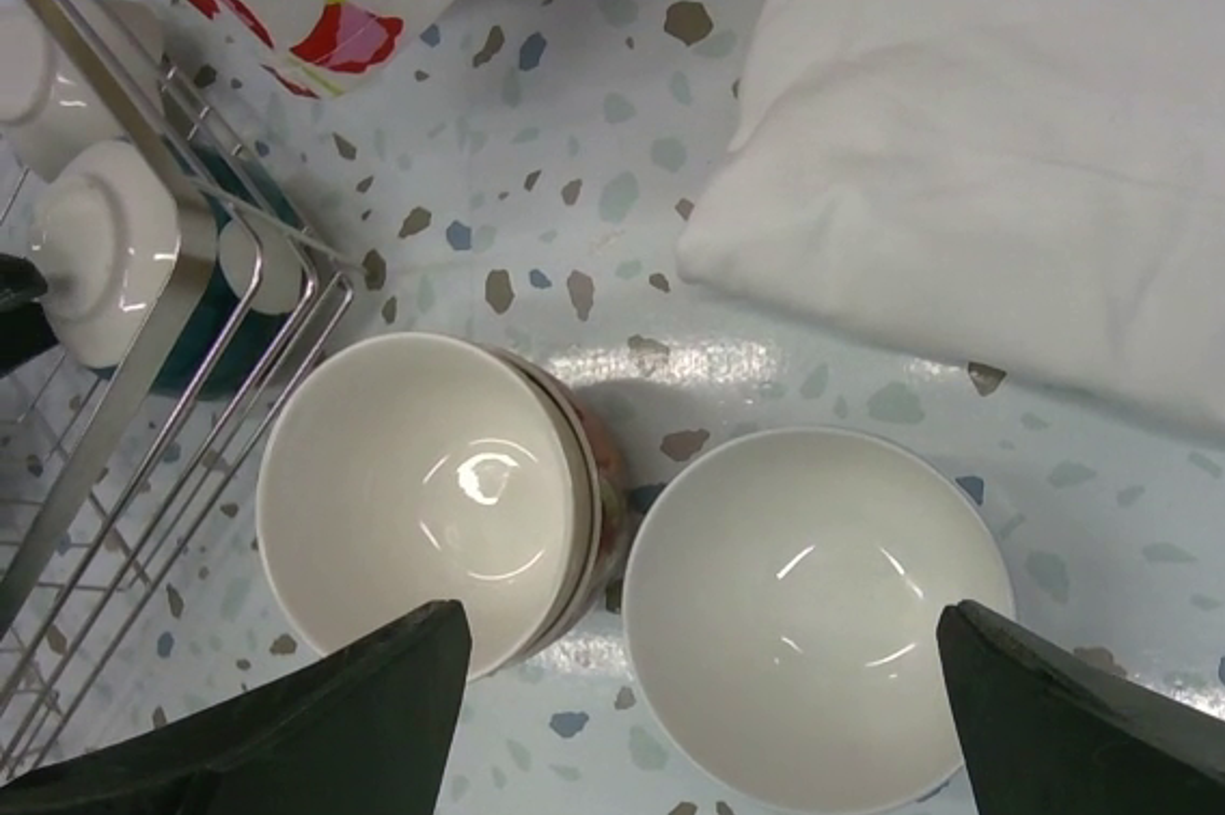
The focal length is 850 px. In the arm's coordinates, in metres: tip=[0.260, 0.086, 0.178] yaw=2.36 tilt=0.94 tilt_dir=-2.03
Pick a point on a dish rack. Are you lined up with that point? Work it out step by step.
Dish rack: pixel (113, 447)
Going straight down, the gripper lands at: (892, 564)
Gap right in the picture: about -0.257 m
Gap up in the picture: about 0.041 m
Picture right, in the arm's axes = (cos(yaw), sin(yaw)) = (cos(2.36), sin(2.36)) = (-0.710, 0.704)
Picture up, in the arm's axes = (-sin(yaw), cos(yaw)) = (-0.704, -0.710)
Move = gap right * picture right + gap up * picture up = -0.257 * (-0.710, 0.704) + 0.041 * (-0.704, -0.710) = (0.154, -0.210) m
Target = tip + move = (0.260, 0.086) + (0.154, -0.210) = (0.414, -0.124) m
Length of the move = sqrt(0.154^2 + (-0.210)^2) = 0.260 m
Lined up (within 0.02 m)? 0.260 >= 0.02, so no
